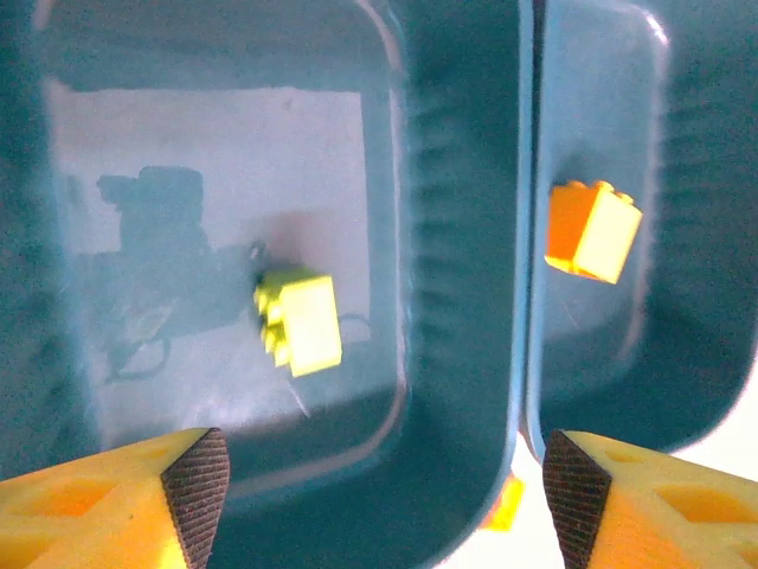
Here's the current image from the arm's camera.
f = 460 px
Input: Is the green brick located at (x=299, y=320) misaligned with the gripper by more than 0.02 m, going by the line the gripper points along? Return a boolean.
Output: True
Input: Give the sideways direction in the photo in which the teal tray located at (x=455, y=177) must be moved to align with the gripper.
Output: Left
Input: Image-space vertical direction needed to move the green brick located at (x=299, y=320) onto the teal tray located at (x=455, y=177): up or down?
Output: Up
